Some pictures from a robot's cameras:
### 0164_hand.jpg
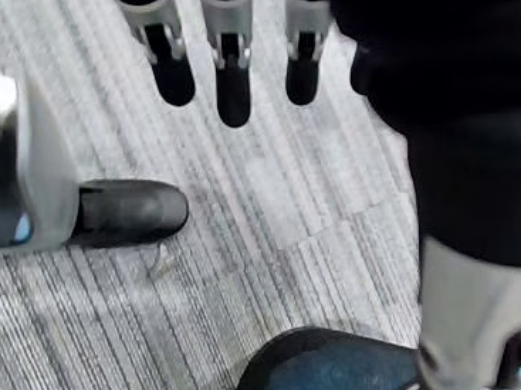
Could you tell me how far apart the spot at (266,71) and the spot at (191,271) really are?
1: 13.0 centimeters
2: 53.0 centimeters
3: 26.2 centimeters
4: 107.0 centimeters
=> 3
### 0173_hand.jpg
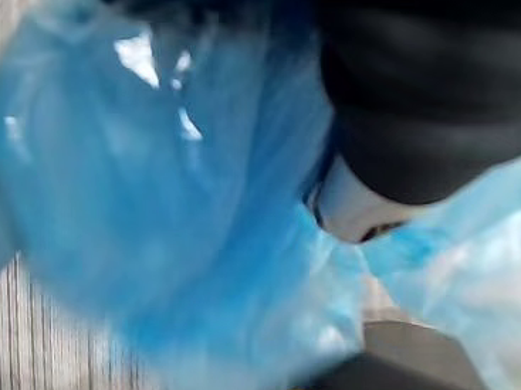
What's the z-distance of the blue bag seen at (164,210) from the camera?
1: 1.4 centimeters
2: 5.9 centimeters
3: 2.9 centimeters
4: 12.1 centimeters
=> 4
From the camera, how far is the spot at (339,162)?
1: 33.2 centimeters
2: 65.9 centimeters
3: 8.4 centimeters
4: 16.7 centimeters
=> 3
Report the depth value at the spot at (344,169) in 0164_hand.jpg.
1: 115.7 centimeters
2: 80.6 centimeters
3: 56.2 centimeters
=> 3
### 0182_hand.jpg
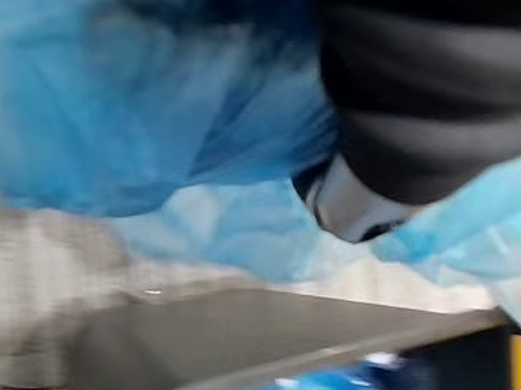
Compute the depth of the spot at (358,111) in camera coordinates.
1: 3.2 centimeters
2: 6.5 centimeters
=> 2
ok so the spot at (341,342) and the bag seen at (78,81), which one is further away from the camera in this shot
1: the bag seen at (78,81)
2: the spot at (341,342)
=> 2
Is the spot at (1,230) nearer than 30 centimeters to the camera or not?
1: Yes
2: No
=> 2
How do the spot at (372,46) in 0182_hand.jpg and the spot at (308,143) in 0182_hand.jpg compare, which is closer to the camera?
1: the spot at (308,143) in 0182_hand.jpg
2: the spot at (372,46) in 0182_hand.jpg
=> 2
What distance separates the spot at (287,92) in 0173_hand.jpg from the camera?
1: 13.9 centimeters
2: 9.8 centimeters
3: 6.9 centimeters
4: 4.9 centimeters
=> 2
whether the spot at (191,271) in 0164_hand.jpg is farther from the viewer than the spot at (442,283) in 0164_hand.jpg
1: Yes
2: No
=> 1
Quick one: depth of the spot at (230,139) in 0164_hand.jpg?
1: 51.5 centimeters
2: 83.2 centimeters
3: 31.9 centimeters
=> 1
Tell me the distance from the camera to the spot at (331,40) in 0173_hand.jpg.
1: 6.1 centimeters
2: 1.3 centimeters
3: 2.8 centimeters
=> 1
